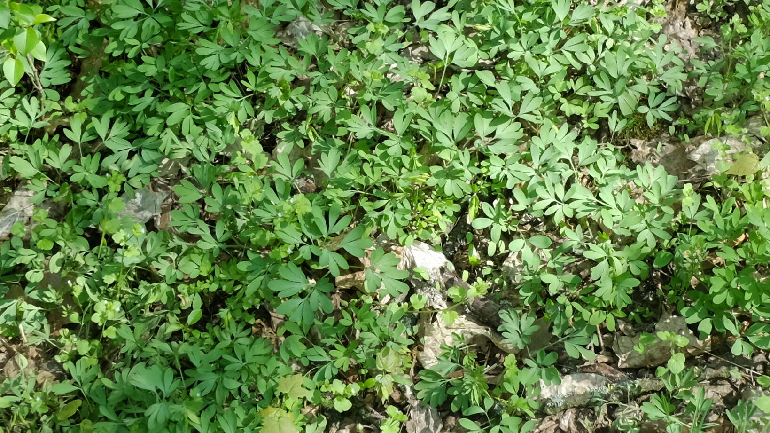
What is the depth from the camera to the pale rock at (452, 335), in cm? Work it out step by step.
Opposite edges: (419, 362), (497, 336)
Physical size across the line of sight: about 21.4 cm
Apparent size = sqrt((497 - 419)^2 + (362 - 336)^2) = 82 px
Focal length: about 1220 px
Depth = focal length * physical size / apparent size = 1220 * 21.4 / 82 = 318.4 cm
